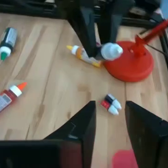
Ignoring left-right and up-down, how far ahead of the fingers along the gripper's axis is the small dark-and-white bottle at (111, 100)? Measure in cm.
23.9 cm
